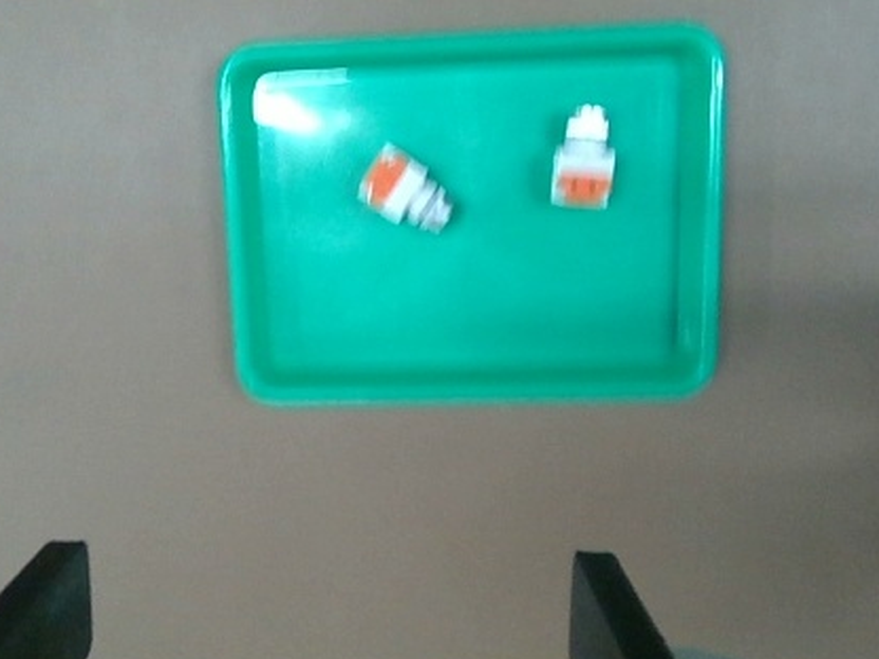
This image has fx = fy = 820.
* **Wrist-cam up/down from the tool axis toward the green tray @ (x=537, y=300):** up
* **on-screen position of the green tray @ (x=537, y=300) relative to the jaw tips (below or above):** above
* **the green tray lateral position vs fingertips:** right 12.1 centimetres
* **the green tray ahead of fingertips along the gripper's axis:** 43.2 centimetres
